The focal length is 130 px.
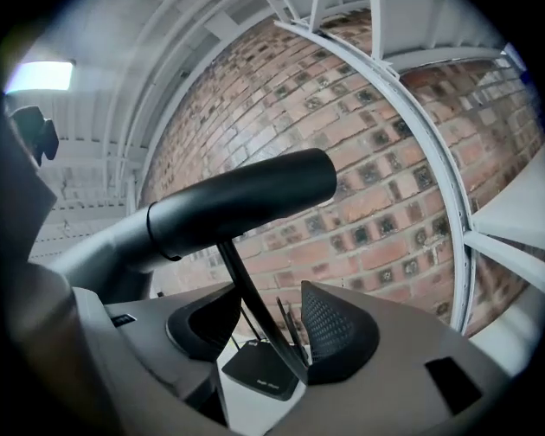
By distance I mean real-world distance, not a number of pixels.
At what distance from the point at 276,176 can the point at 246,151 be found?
0.417m

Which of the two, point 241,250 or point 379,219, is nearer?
point 379,219

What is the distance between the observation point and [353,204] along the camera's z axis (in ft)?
0.943

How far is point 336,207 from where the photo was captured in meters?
0.309

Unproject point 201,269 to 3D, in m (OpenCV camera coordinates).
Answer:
(-0.397, 0.287, 0.648)

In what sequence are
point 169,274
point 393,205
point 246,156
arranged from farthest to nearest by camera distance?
point 169,274 > point 246,156 > point 393,205

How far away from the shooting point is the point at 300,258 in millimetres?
366

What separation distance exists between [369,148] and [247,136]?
1.276ft

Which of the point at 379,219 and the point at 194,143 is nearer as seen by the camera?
the point at 379,219

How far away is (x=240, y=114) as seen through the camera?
430mm

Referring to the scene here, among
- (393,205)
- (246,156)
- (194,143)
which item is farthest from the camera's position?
(194,143)

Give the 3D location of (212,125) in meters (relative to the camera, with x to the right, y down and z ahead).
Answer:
(-0.290, -0.449, 0.519)

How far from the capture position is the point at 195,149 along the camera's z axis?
0.598 meters

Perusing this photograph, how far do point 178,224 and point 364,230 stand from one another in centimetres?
35.1

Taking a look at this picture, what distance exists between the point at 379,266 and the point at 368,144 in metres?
0.301

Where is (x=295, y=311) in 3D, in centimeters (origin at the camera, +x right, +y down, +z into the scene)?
(7.8, 32.0, 38.7)

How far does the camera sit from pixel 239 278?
3.53 inches

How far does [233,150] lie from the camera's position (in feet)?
1.513

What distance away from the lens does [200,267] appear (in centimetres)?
65.0

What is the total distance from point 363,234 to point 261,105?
528mm

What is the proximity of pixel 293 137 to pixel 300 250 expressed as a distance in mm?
331

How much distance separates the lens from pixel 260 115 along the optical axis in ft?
1.276

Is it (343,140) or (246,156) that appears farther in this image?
(246,156)
